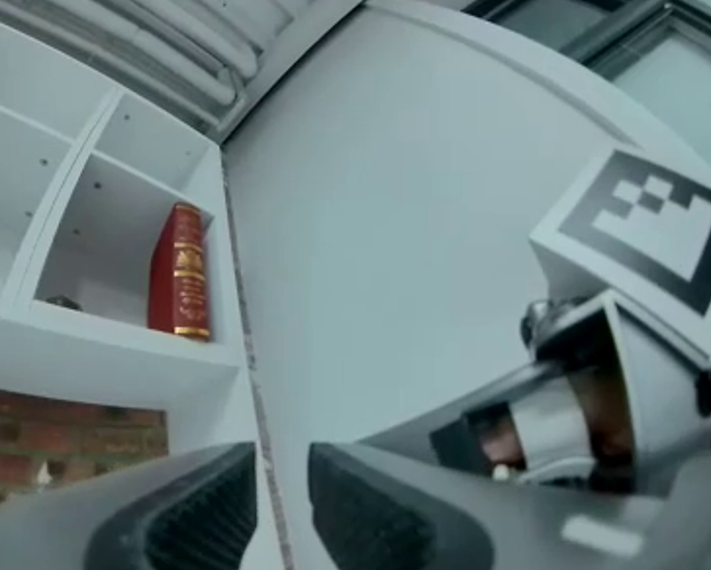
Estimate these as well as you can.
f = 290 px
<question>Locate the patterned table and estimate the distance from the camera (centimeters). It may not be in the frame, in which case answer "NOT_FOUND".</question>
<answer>NOT_FOUND</answer>
